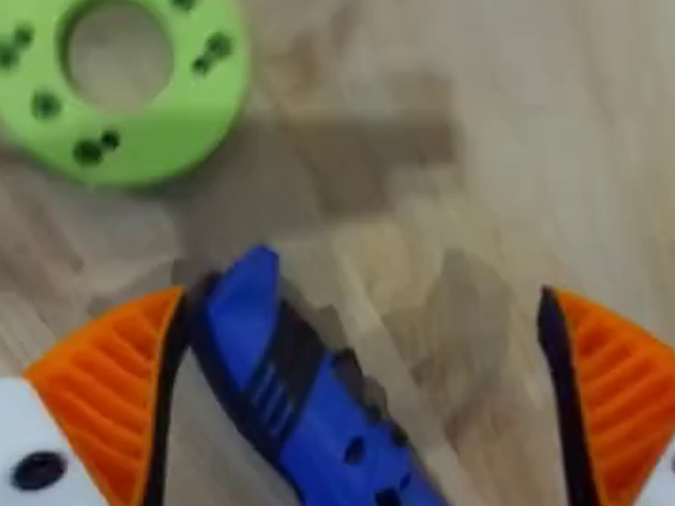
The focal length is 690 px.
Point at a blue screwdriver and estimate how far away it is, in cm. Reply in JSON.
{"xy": [325, 444], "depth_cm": 26.8}
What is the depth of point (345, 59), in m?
0.272
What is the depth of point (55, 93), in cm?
22.9
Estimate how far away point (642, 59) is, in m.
0.310
